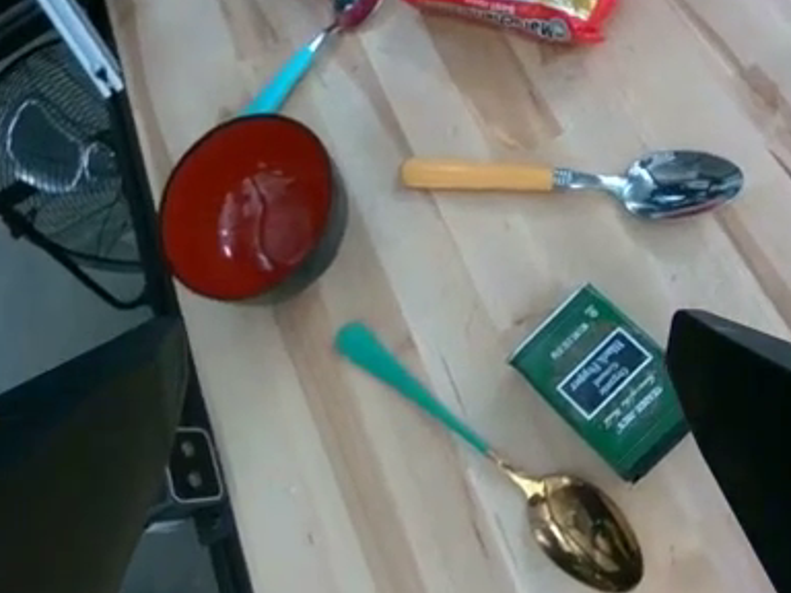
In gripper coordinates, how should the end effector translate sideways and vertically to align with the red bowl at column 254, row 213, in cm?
Aligning the claw with the red bowl at column 254, row 213 in gripper coordinates takes 9 centimeters left and 8 centimeters down.

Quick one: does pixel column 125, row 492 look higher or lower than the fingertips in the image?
In the image, pixel column 125, row 492 appears lower than the fingertips.

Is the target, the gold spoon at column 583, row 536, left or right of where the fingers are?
In the photo, the gold spoon at column 583, row 536 is found to the right of the gripper.

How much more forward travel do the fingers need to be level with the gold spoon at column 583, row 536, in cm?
Along where the gripper points, the separation between its tips and the gold spoon at column 583, row 536 is 14 centimeters.

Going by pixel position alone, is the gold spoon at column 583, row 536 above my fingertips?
No.

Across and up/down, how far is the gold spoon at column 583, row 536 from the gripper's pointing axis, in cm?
The in-plane displacement from the gripper axis to the gold spoon at column 583, row 536 amounts to 8 centimeters right and 18 centimeters down.

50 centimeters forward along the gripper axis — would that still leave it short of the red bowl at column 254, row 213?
No

